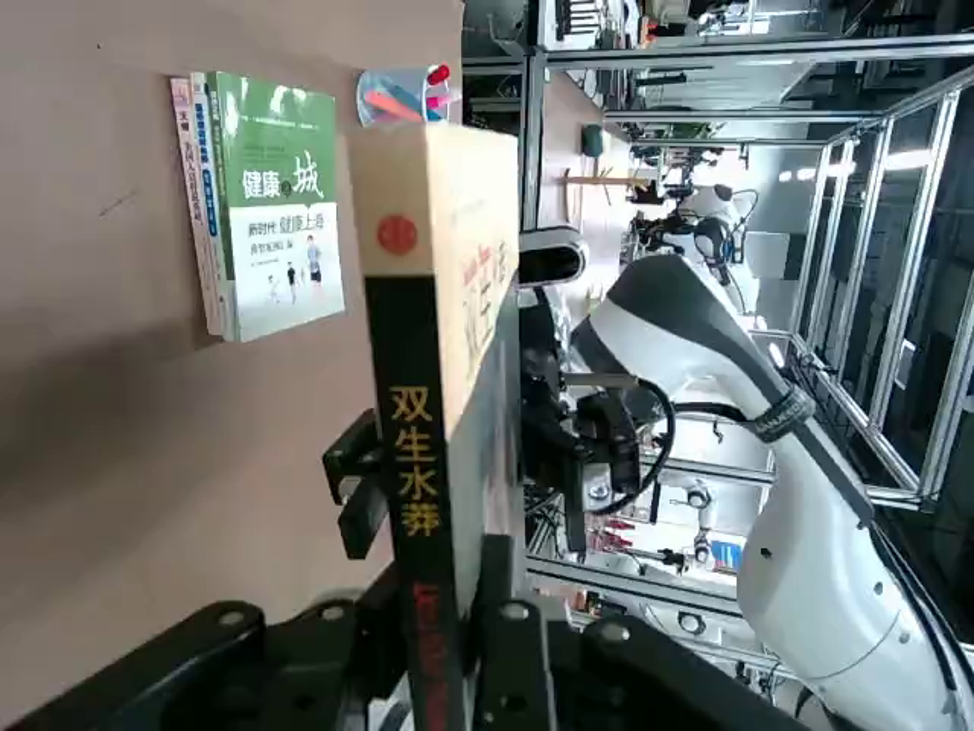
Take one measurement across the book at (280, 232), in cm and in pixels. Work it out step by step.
True size ≈ 23.7 cm
Opposite edges: (269, 83), (288, 326)
Apparent size = sqrt((288 - 269)^2 + (326 - 83)^2) = 244 px
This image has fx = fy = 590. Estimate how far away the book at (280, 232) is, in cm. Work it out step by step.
Distance = focal length * true size / apparent size = 590 * 23.7 / 244 = 57.3 cm
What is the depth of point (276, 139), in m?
0.573
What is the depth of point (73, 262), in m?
0.441
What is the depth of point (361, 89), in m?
0.780
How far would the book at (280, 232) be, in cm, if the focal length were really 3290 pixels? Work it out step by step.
Distance = focal length * true size / apparent size = 3290 * 23.7 / 244 = 319.6 cm
